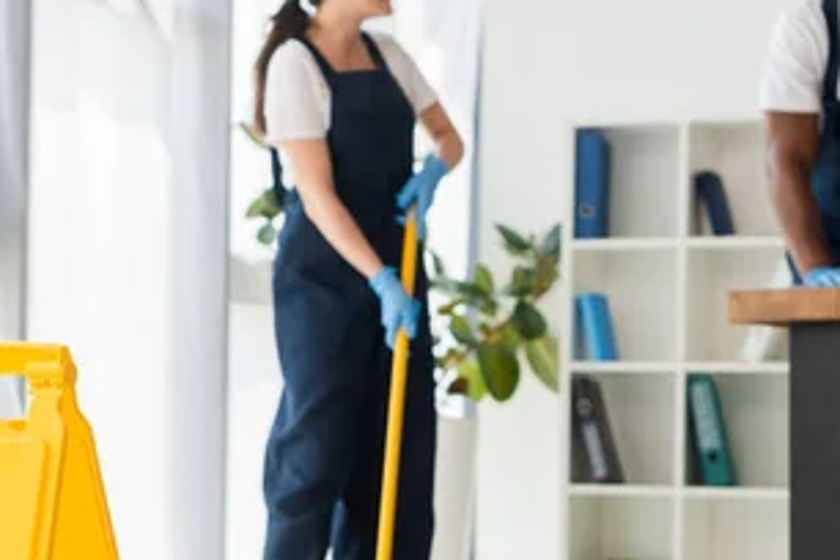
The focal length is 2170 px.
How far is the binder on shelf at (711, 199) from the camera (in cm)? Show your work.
Edge pixels: (703, 169), (723, 236)
Real span: about 17.3 cm
Span in pixels = sqrt((723 - 703)^2 + (236 - 169)^2) = 70 px
Distance = focal length * real span / span in pixels = 2170 * 17.3 / 70 = 536.3 cm
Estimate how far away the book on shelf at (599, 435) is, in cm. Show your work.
Edge pixels: (593, 377), (597, 484)
Real span: about 26.6 cm
Span in pixels = sqrt((597 - 593)^2 + (484 - 377)^2) = 107 px
Distance = focal length * real span / span in pixels = 2170 * 26.6 / 107 = 539.5 cm
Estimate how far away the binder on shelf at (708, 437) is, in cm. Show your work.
Edge pixels: (701, 373), (716, 486)
Real span: about 27.9 cm
Span in pixels = sqrt((716 - 701)^2 + (486 - 373)^2) = 114 px
Distance = focal length * real span / span in pixels = 2170 * 27.9 / 114 = 531.1 cm
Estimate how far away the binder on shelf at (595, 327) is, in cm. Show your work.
Edge pixels: (589, 292), (602, 362)
Real span: about 17.8 cm
Span in pixels = sqrt((602 - 589)^2 + (362 - 292)^2) = 71 px
Distance = focal length * real span / span in pixels = 2170 * 17.8 / 71 = 544.0 cm
